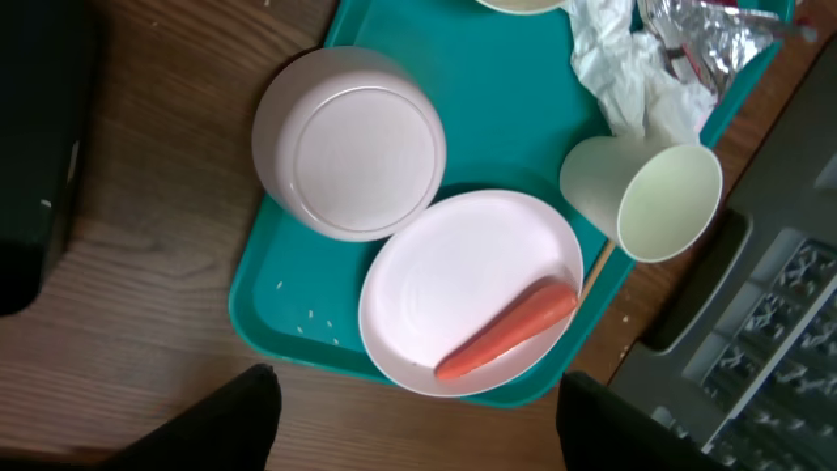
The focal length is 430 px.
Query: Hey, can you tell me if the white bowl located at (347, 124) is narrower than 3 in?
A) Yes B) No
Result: B)
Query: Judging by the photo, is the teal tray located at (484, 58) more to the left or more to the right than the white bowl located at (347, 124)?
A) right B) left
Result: A)
